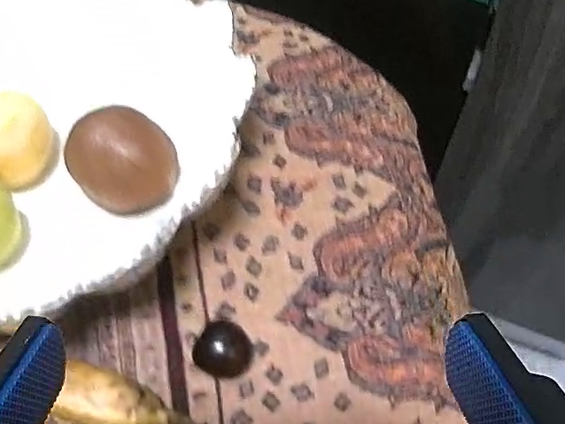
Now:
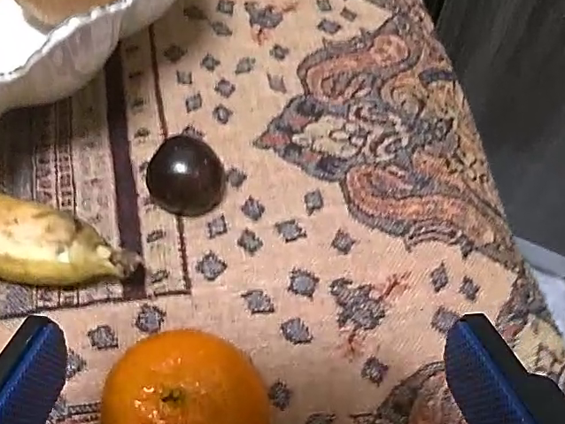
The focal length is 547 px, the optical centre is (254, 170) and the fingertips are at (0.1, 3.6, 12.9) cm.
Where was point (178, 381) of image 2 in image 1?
out of view
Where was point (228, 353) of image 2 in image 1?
out of view
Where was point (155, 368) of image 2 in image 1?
out of view
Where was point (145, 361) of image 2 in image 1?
out of view
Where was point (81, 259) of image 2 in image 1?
[144, 419]
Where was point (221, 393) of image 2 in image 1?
out of view
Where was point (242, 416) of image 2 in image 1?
out of view
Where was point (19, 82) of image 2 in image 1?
[93, 287]
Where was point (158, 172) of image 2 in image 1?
[202, 352]
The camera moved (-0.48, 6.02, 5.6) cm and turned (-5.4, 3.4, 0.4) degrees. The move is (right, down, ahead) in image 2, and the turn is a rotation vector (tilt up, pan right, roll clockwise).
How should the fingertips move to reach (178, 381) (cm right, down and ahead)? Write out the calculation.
Same point in image 1: out of view, so can't triangulate
Depth by eye ≈ 13.3 cm
Right of the camera ≈ -2.0 cm
Down from the camera ≈ 5.4 cm
From the fingertips = (right, down, depth) - fingertips = (-2.0, 5.4, 13.3) - (0.1, 3.6, 12.9) = (-2.1, 1.8, 0.4) cm
Between the fingers? no
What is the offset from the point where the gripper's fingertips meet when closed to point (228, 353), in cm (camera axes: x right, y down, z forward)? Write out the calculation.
Same point in image 1: out of view, so can't triangulate
Depth by eye ≈ 14.4 cm
Right of the camera ≈ -0.7 cm
Down from the camera ≈ 5.0 cm
From the fingertips = (right, down, depth) - fingertips = (-0.7, 5.0, 14.4) - (0.1, 3.6, 12.9) = (-0.8, 1.4, 1.5) cm
Between the fingers? maybe
